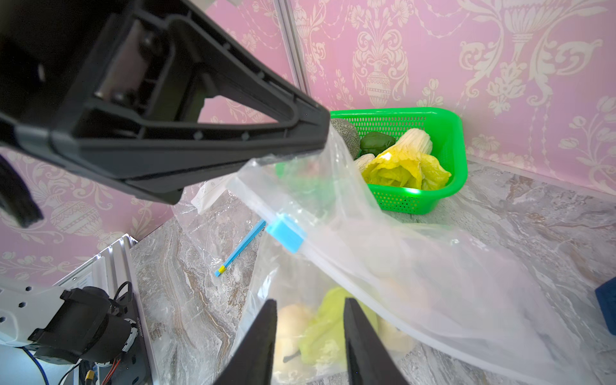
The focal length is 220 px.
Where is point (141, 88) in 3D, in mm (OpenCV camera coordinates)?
(-59, -33, 76)

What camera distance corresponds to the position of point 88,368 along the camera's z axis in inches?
14.86

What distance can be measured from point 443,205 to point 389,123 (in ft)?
0.756

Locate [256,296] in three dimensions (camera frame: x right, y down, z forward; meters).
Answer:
(-0.097, 0.189, 0.406)

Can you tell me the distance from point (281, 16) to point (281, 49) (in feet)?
0.281

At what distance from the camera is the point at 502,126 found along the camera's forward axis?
1.475ft

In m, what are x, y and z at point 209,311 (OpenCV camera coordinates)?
(-0.187, 0.218, 0.411)

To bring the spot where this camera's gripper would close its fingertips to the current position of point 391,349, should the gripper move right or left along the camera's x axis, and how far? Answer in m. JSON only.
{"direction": "right", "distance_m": 0.111}

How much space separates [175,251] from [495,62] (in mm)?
778

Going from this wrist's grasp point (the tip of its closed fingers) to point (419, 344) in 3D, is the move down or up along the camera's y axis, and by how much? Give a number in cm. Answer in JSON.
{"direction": "down", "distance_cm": 15.5}

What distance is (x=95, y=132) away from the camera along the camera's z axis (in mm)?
64

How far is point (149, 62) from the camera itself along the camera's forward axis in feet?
0.254

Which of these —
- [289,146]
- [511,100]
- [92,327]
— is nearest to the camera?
[289,146]

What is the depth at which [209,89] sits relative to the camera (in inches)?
4.13

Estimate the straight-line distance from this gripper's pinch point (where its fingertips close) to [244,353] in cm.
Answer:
3.6

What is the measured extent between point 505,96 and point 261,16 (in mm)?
659

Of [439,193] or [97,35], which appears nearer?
[97,35]

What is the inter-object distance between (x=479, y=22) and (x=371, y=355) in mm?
536

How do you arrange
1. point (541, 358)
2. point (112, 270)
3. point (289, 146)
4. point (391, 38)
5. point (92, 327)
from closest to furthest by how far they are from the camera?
1. point (289, 146)
2. point (541, 358)
3. point (92, 327)
4. point (391, 38)
5. point (112, 270)

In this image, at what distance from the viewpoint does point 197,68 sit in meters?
0.095

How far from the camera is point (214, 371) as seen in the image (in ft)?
1.126

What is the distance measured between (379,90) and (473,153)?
283 millimetres

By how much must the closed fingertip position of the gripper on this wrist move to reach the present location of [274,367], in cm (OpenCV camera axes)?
(-4.6, 17.3, 19.4)

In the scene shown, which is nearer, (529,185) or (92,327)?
(92,327)

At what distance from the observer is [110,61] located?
66mm

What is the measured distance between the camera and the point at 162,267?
51.1cm
